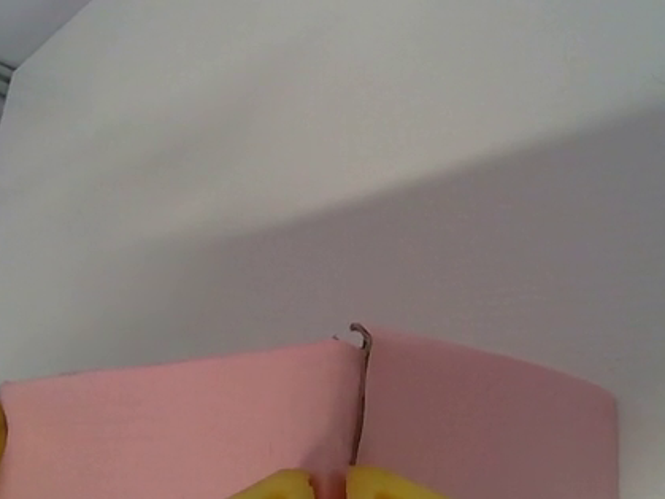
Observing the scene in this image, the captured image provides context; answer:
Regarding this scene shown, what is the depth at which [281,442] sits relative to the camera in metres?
0.10

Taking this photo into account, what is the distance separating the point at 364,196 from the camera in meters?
0.24

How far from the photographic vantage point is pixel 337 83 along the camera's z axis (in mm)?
273

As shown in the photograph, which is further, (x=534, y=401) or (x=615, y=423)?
(x=615, y=423)

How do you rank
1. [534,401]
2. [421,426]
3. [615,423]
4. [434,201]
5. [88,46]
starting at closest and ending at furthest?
1. [421,426]
2. [534,401]
3. [615,423]
4. [434,201]
5. [88,46]

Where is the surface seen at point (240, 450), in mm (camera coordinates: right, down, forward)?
(-16, 35, 107)

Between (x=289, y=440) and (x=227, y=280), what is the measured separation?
196 mm

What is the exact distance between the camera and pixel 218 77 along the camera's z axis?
1.142ft

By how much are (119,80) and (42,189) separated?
0.411ft

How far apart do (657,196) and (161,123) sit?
29.7cm

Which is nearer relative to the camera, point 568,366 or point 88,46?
point 568,366

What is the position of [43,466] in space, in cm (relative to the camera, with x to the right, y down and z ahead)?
(-7.7, 5.8, 16.2)

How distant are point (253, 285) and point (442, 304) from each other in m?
0.10

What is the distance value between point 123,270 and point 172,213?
0.05 meters

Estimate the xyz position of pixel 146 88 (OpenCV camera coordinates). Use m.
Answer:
(-0.123, -0.107, 0.411)

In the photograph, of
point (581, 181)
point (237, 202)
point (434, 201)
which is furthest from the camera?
point (237, 202)

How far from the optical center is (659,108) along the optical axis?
0.565 feet

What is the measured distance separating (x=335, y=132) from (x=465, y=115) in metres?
0.07

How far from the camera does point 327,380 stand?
0.10 m

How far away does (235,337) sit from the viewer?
0.899 feet

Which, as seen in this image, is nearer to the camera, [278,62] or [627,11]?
[627,11]

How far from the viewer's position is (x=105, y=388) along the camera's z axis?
0.487ft

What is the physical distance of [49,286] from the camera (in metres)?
0.44
